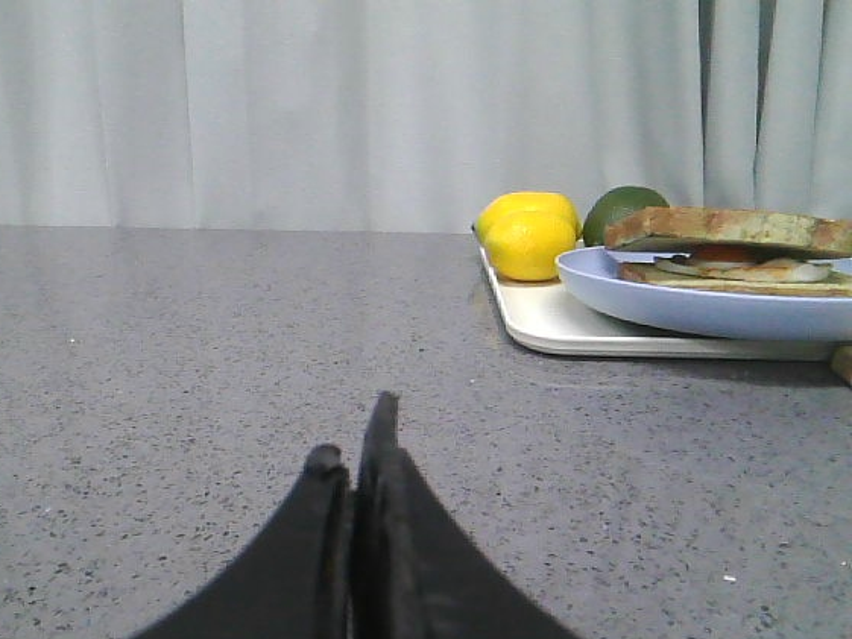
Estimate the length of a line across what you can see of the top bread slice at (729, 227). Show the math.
Actual size ≈ 2.3 cm
Endpoints: (728, 247), (730, 209)
Size in the image = √((730 - 728)² + (247 - 209)²) = 38 px
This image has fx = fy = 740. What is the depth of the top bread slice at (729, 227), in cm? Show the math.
Distance from the camera = focal length · actual size / size in the image = 740 · 2.3 / 38 = 44.8 cm
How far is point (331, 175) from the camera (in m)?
0.77
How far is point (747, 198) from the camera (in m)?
0.76
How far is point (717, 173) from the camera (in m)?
0.75
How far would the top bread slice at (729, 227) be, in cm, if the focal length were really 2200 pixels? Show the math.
Distance from the camera = focal length · actual size / size in the image = 2200 · 2.3 / 38 = 133.2 cm
